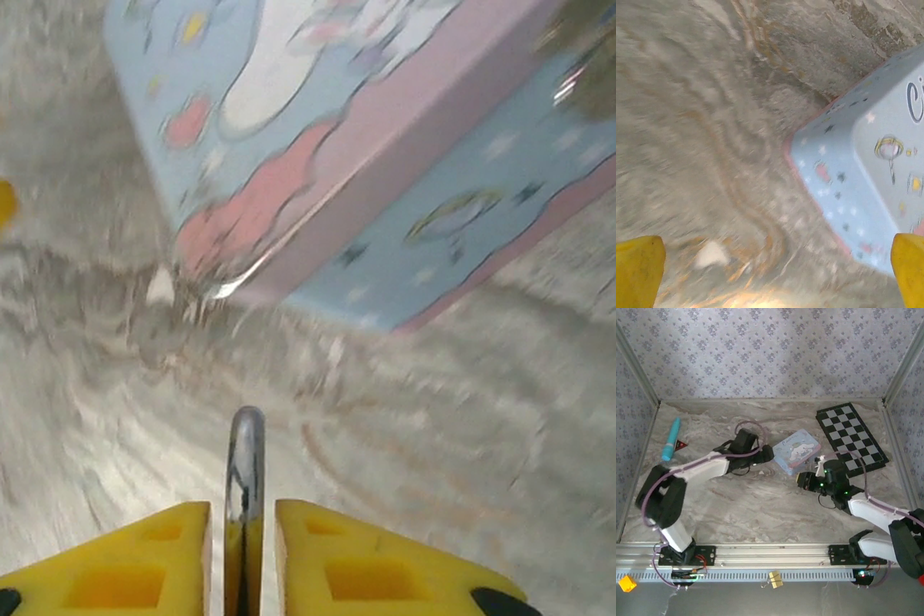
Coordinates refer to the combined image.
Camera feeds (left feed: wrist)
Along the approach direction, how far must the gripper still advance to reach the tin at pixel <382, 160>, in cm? 3.2 centimetres
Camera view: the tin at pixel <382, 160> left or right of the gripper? right
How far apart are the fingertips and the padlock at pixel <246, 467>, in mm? 16 millimetres
